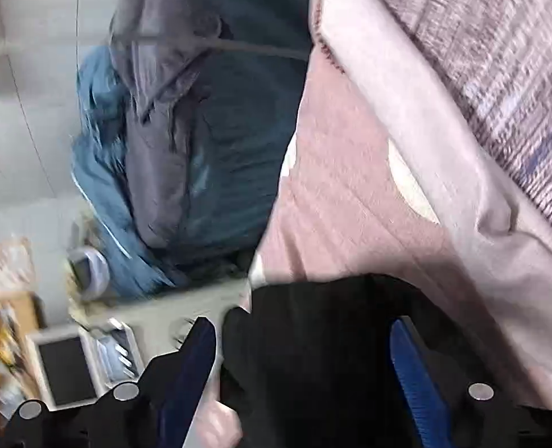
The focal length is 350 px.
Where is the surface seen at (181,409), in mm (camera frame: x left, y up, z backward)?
(24, -46, -76)

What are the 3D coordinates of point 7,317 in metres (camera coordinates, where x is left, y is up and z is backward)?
(1.265, -0.423, -1.232)

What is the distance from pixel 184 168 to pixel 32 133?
1365 millimetres

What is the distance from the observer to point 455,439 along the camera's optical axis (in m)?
0.058

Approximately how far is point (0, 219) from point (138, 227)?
1.660 m

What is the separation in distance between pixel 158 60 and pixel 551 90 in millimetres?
506

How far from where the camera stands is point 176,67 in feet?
1.509

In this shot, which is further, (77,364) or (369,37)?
(77,364)

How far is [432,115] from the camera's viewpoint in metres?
0.144

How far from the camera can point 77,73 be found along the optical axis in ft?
3.980

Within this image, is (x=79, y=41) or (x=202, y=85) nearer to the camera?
(x=202, y=85)

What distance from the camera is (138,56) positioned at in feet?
1.708

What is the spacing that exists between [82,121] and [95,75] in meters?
0.570

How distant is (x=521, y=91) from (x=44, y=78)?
1.624 m

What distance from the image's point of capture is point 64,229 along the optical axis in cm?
221.6

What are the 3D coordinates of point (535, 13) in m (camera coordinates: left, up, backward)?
(-0.098, 0.084, -0.089)

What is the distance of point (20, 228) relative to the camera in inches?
82.45

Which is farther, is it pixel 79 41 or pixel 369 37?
pixel 79 41

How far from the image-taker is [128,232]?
139.0 centimetres

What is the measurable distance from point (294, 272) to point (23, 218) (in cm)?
264.6

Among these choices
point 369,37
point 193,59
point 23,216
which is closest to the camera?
point 369,37

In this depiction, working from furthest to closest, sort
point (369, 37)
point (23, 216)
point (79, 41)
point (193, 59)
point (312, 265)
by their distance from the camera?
point (23, 216) > point (79, 41) > point (193, 59) > point (312, 265) > point (369, 37)

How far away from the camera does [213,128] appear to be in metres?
0.625
